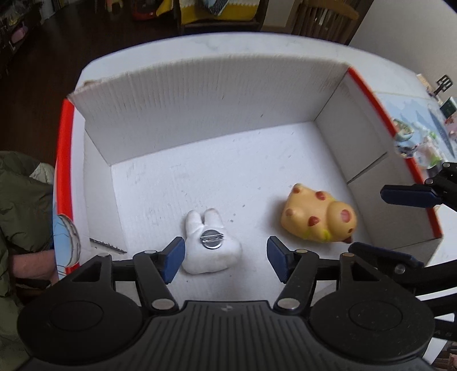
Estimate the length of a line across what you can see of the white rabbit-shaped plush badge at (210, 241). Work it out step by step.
True size ≈ 5.6 cm
Opposite edges: (207, 209), (213, 271)
Size in pixels = sqrt((213 - 207)^2 + (271 - 209)^2) = 62 px
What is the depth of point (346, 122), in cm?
21.8
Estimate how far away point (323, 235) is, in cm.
17.6
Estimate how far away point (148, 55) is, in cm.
29.4
